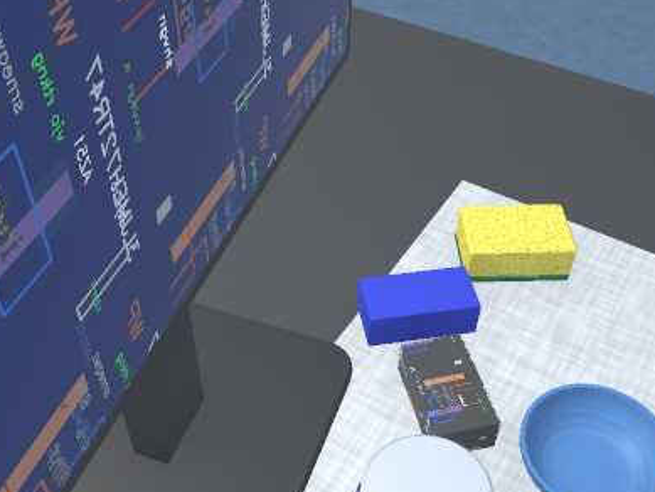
The camera is separated from the box at x=448, y=391 by 562 mm.
Between the sponge at x=516, y=243 and the surface at x=610, y=430, the object deeper in the scene is the sponge at x=516, y=243.
The z-distance from the camera to the block at x=418, y=305 is 617 mm.
The scene depth at the surface at x=418, y=474 is 396 mm.
The distance from the camera to the surface at x=654, y=51 is 2723 mm.
The scene depth at the surface at x=305, y=285 is 674 mm.
The estimated distance from the box at x=448, y=391 to the sponge at x=516, y=243 is 158 mm.
The estimated distance from the surface at x=351, y=88 to the block at x=418, y=305 is 341 mm.
